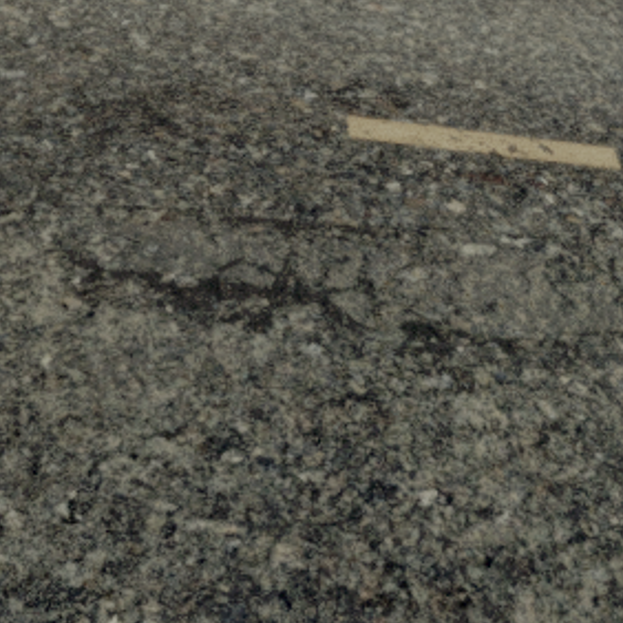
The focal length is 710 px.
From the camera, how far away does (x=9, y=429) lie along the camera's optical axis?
2457 millimetres

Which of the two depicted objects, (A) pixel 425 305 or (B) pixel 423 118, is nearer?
(A) pixel 425 305

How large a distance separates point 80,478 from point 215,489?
0.47 metres

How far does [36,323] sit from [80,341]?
0.62 feet

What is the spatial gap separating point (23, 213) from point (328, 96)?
5.70 ft

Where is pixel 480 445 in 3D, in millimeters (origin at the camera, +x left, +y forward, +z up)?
(-658, 2750, -535)

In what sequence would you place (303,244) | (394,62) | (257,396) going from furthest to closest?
(394,62), (303,244), (257,396)

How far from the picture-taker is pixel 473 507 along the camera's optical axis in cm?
259

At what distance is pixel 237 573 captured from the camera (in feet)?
7.54

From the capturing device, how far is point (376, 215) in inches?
134

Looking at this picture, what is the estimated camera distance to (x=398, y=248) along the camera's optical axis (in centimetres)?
331

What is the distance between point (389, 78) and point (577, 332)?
6.03 ft

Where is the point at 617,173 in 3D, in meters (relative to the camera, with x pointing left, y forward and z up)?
(-1.63, 3.92, 0.72)

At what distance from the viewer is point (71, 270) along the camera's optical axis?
291 centimetres

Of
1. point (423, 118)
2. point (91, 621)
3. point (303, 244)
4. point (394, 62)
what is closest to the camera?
point (91, 621)

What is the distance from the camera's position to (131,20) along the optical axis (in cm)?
404

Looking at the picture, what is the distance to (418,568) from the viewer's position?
241 cm

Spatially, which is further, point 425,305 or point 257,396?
point 425,305

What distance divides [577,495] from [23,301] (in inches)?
90.2

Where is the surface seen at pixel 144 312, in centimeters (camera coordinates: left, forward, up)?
(68, 285, -2)

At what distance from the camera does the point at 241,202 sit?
332 cm

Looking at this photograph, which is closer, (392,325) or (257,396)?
(257,396)

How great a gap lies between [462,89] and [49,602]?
3.41 m
